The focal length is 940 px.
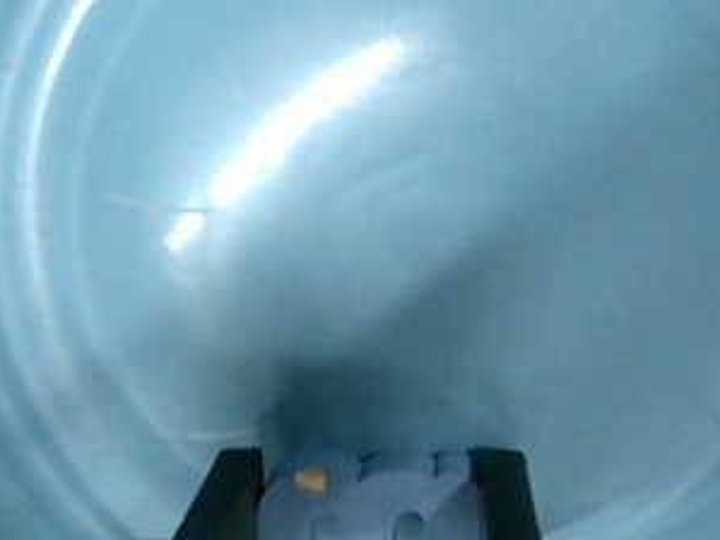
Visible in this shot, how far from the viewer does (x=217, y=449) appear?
0.557 ft

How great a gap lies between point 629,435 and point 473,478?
0.03 meters

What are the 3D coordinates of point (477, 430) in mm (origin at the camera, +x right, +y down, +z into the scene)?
(20, 27, 159)

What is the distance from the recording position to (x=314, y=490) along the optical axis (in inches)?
6.09

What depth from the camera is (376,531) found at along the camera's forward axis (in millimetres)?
155

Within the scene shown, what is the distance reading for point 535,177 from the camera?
14.5 cm

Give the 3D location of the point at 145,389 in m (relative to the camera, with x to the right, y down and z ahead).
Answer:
(-0.037, 0.020, 0.168)

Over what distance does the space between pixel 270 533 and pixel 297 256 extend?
0.04 m

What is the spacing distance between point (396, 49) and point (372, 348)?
1.96 inches

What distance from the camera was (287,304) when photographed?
159 millimetres

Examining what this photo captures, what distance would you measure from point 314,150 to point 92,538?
8.1 centimetres

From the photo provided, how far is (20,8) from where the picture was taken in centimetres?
14.6

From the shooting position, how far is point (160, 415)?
169mm

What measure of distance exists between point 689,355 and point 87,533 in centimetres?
10.9

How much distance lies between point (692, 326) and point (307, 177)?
66 millimetres

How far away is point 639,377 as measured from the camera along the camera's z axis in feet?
0.50

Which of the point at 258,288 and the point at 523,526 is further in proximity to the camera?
the point at 258,288

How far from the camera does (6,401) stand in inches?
6.58

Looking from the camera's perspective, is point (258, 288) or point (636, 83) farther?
point (258, 288)

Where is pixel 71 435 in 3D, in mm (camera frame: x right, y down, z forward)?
(-50, 29, 170)
